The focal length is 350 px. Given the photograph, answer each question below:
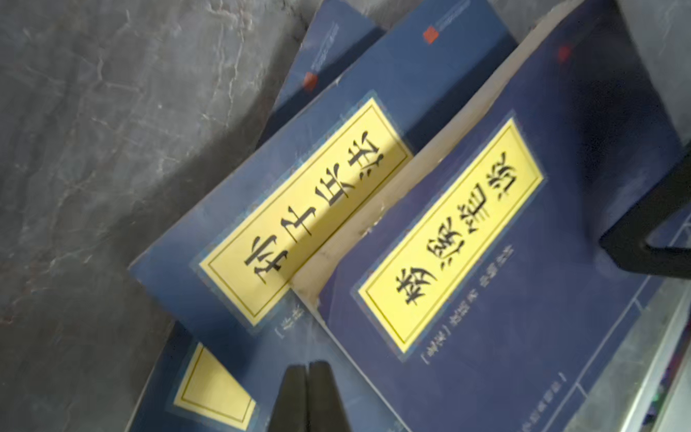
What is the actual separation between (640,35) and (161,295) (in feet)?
0.953

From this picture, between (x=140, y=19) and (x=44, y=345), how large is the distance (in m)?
0.136

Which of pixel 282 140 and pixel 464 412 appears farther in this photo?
pixel 464 412

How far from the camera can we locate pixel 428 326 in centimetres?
13.7

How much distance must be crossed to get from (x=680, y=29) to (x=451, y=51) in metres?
0.185

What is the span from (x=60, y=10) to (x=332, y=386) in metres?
0.179

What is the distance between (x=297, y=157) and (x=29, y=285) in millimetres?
120

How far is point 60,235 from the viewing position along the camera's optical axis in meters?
0.132

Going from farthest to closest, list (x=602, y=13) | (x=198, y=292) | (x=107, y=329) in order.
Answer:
(x=602, y=13)
(x=107, y=329)
(x=198, y=292)

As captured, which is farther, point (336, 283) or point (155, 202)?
point (155, 202)

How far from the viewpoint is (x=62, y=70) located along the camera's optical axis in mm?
132

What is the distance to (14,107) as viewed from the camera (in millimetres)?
127

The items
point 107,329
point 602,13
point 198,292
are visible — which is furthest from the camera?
point 602,13

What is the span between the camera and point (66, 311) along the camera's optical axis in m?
0.132

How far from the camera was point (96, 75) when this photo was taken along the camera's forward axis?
136 millimetres

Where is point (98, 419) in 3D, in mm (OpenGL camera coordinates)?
(-100, -77, -135)

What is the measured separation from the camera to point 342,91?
133 mm

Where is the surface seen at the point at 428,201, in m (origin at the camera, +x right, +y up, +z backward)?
(0.030, 0.005, -0.133)

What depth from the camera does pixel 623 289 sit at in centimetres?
18.2

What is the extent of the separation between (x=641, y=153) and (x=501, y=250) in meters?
0.093

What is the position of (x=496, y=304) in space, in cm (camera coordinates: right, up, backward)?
(5.8, -3.2, -15.0)

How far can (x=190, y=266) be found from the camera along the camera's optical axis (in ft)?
0.375
